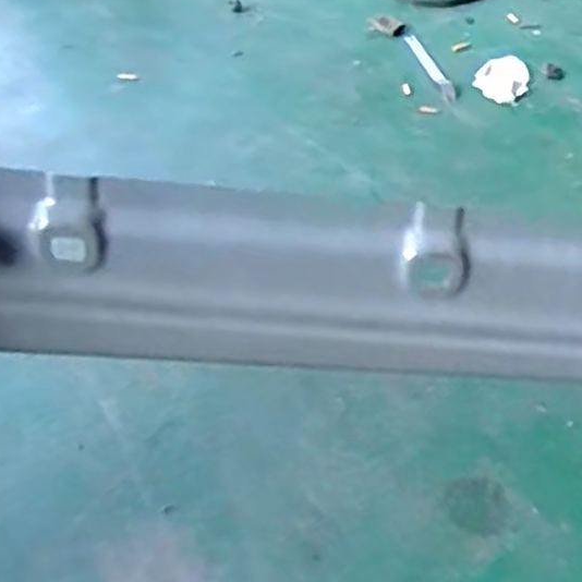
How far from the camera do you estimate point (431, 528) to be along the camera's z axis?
847 millimetres

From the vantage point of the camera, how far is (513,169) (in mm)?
1352

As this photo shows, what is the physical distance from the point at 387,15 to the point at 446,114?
1.260 ft

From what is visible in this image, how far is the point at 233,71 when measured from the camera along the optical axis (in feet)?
5.127

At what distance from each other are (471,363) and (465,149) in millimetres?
983

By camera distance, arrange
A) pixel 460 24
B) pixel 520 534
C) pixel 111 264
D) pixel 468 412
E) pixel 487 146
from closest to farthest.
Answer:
pixel 111 264 → pixel 520 534 → pixel 468 412 → pixel 487 146 → pixel 460 24

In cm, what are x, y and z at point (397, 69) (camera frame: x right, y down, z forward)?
(19.2, -40.3, 146.6)

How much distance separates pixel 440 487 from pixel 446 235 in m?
0.523

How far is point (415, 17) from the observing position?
1.656 metres

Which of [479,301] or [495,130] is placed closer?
[479,301]

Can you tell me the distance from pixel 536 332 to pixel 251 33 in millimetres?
1326

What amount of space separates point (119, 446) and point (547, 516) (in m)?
0.460

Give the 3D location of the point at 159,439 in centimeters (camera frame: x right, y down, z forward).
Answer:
(-14.2, 16.1, 94.8)

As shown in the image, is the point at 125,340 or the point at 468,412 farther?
the point at 468,412

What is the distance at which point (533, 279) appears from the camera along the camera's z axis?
1.408 feet

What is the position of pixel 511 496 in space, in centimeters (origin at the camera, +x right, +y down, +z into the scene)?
(22.9, 21.2, 86.4)

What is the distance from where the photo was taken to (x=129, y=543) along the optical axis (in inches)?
33.73

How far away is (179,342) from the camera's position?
1.491ft

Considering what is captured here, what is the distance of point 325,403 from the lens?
95.3 centimetres

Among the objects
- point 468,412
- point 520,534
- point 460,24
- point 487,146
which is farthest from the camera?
point 460,24

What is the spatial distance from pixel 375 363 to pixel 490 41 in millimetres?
1269

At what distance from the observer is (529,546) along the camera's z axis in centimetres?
82.6

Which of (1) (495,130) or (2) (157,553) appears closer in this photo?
(2) (157,553)
